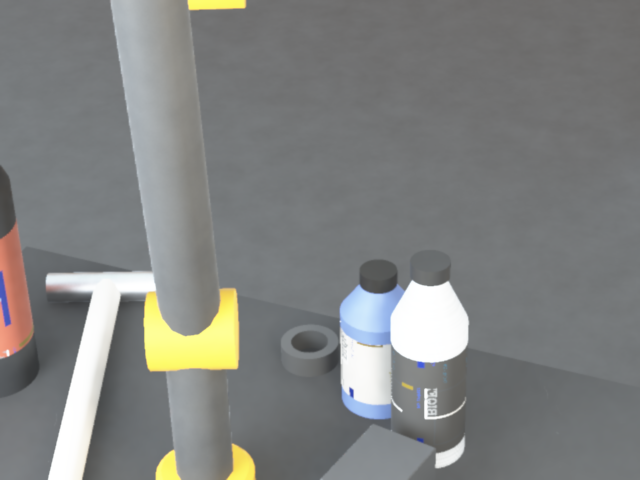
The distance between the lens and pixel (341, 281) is 8.5 feet.
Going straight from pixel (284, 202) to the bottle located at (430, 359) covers 5.6 feet.
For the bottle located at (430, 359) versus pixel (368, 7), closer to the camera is the bottle located at (430, 359).
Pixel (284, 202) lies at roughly 9.3 feet from the camera.
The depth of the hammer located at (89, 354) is 4.2 feet.
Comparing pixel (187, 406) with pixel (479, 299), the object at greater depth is pixel (479, 299).
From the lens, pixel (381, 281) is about 3.9 feet away.
